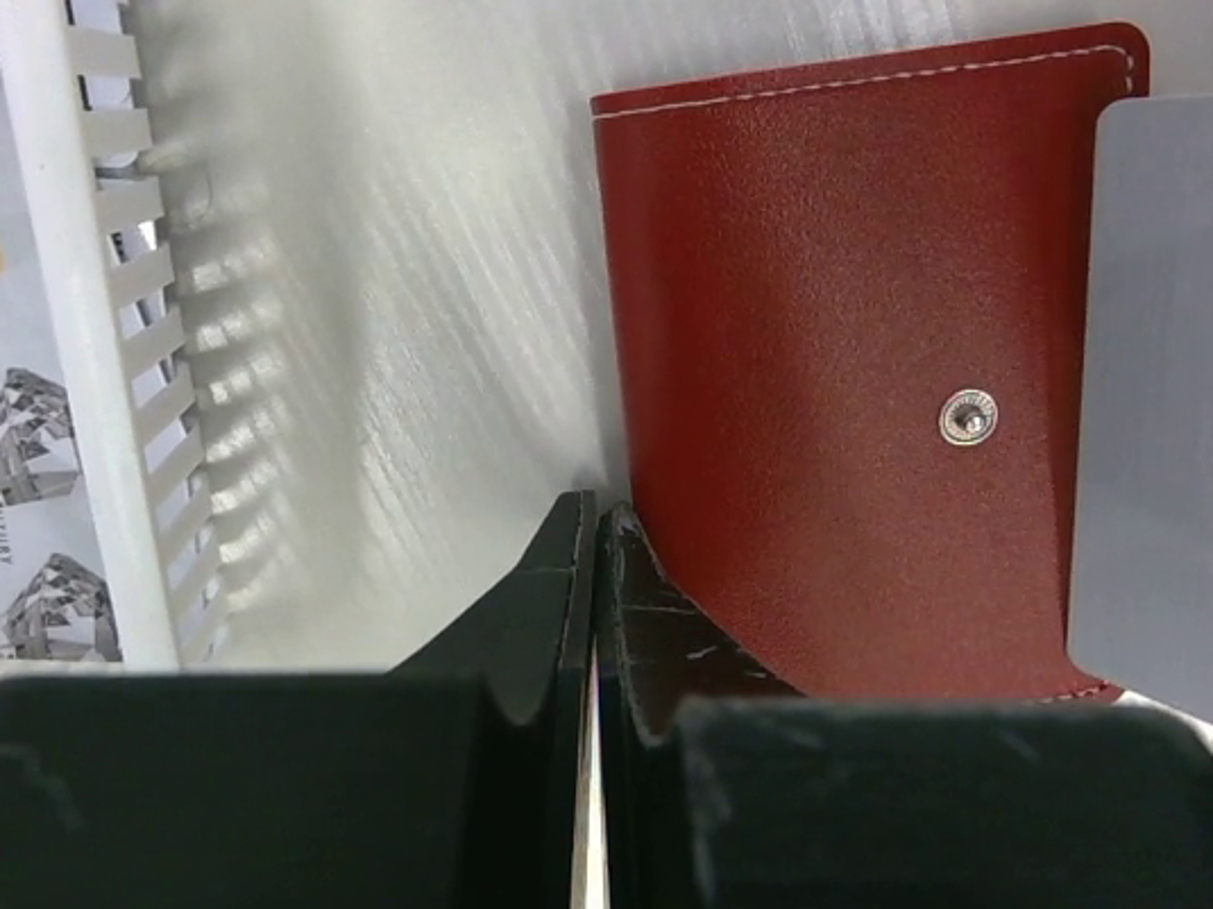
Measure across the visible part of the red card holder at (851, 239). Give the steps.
Actual size ≈ 6.5 cm
Edges: (620, 362), (1080, 362)
Apparent size = 1080 - 620 = 460 px
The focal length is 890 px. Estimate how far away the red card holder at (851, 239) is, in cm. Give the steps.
Depth = focal length × actual size / apparent size = 890 × 6.5 / 460 = 12.6 cm
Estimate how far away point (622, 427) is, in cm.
14.5
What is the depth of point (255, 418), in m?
0.145
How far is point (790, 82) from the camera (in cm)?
11.5
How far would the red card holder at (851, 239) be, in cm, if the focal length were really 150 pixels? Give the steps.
Depth = focal length × actual size / apparent size = 150 × 6.5 / 460 = 2.1 cm
